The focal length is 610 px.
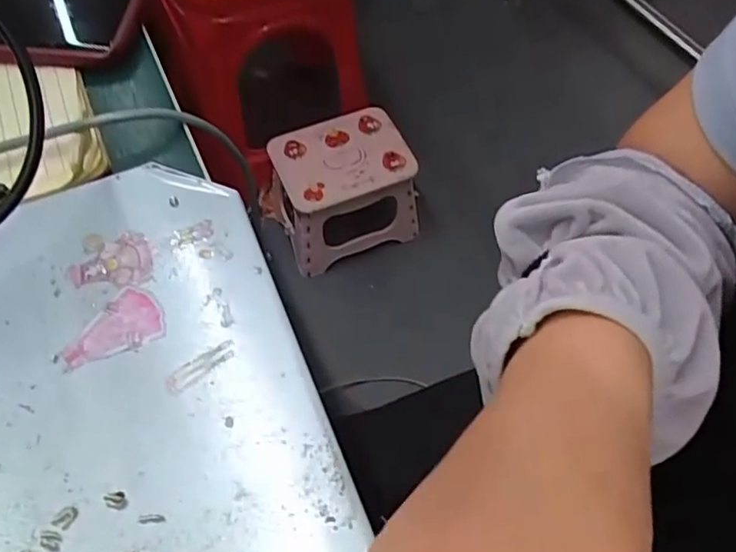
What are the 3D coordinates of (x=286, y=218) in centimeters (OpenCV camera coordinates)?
(-15.1, -10.6, 114.0)

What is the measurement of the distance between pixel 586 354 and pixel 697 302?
0.052 m

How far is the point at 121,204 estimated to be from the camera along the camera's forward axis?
0.986 feet

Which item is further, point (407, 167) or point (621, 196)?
point (407, 167)

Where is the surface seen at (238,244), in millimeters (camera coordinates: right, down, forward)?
(-60, -15, 286)

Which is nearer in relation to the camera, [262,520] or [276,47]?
[262,520]

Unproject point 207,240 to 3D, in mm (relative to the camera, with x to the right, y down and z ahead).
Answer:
(-76, -17, 290)

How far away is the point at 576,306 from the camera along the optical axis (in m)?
0.203

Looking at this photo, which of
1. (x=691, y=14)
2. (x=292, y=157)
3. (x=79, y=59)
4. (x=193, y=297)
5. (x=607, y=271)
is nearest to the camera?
(x=607, y=271)

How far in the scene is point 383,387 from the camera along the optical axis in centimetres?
102.4

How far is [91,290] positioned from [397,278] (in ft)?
3.253

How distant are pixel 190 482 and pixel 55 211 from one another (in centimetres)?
15.1

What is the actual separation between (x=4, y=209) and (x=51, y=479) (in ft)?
0.350

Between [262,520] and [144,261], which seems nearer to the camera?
[262,520]

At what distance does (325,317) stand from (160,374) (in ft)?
3.151

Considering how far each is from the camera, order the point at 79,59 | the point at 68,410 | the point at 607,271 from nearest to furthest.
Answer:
the point at 607,271 < the point at 68,410 < the point at 79,59

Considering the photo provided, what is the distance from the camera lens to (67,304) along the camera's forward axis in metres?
0.274

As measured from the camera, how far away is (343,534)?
0.730 ft

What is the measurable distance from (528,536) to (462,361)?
1.329 m

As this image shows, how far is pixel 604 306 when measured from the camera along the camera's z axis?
0.200 metres

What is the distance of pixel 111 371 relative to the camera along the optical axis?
0.257 metres

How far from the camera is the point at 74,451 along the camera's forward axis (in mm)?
240

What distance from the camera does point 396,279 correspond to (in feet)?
4.109
